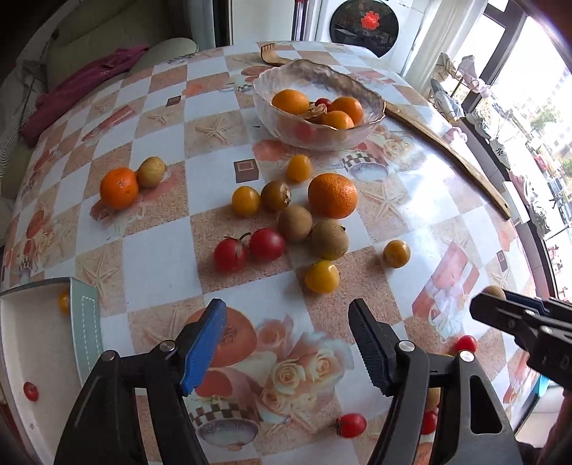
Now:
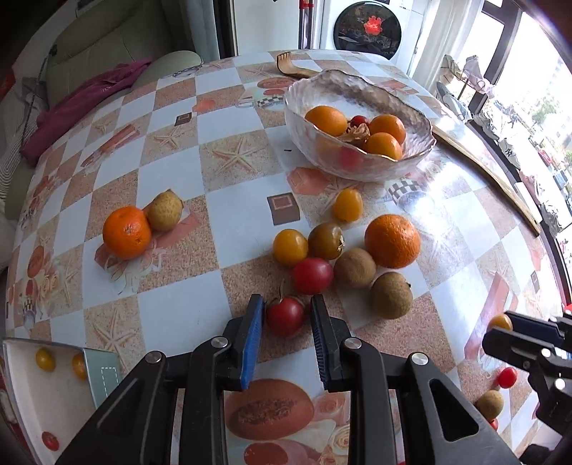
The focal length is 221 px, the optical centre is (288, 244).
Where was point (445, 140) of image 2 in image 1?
[408, 122]
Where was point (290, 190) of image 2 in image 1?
[254, 157]
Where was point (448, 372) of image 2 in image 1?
[394, 325]
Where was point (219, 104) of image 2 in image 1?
[205, 89]
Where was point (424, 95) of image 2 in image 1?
[401, 85]
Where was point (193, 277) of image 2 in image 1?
[168, 222]
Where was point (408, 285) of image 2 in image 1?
[342, 230]
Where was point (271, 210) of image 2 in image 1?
[235, 172]
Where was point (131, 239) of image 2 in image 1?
[122, 190]
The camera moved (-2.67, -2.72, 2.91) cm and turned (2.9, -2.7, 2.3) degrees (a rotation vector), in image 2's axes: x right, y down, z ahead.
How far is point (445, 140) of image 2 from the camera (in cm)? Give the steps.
Match in image 1: (408, 122)
Lens distortion: too large to triangulate
Estimated depth ≈ 19.5 cm
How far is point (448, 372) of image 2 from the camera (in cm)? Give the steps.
Match in image 1: (394, 325)
Lens distortion: too large to triangulate
Estimated depth ≈ 10.6 cm
